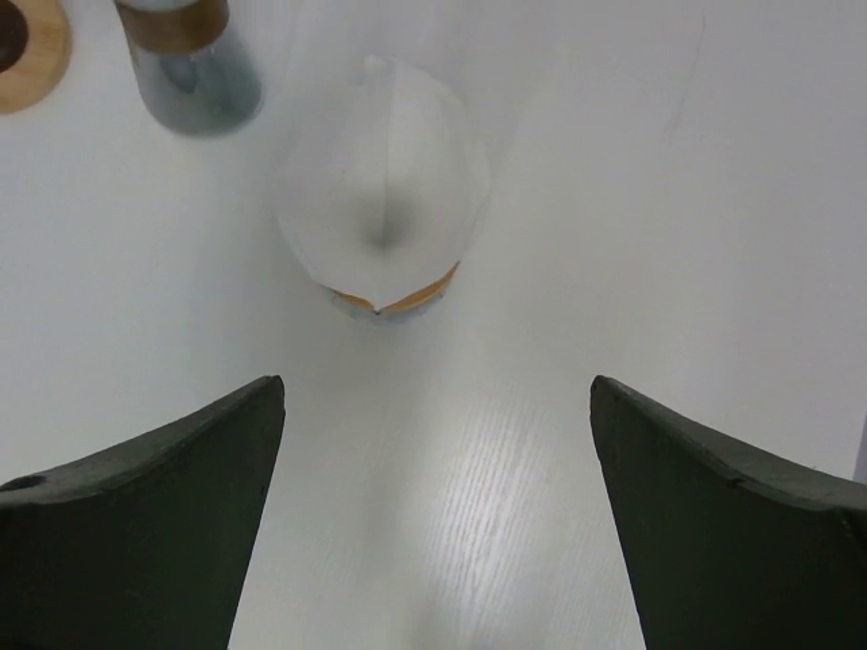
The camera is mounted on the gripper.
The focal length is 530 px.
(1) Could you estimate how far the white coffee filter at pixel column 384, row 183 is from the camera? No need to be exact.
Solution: The camera is 0.29 m from the white coffee filter at pixel column 384, row 183.
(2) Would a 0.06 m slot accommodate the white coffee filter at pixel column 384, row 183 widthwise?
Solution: no
